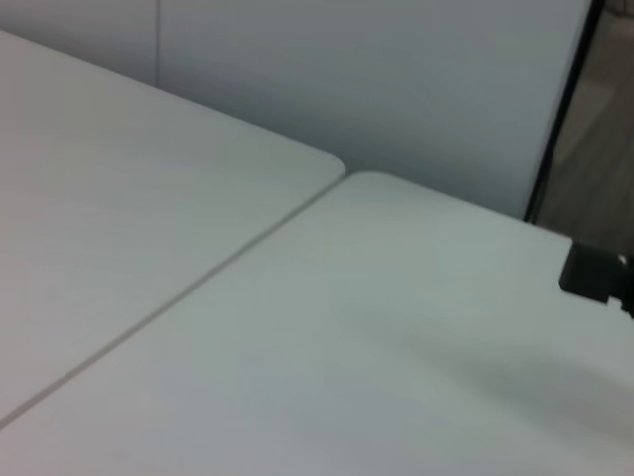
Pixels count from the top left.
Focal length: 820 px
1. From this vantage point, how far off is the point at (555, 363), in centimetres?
roughly 50.7 centimetres
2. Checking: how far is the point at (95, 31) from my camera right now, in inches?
roughly 33.0 inches
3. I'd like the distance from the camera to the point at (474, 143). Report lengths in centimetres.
roughly 72.0 centimetres
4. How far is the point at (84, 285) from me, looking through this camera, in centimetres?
roughly 51.1 centimetres
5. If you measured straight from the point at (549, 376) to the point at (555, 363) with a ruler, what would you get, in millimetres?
roughly 16 millimetres
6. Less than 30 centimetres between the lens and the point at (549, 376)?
no
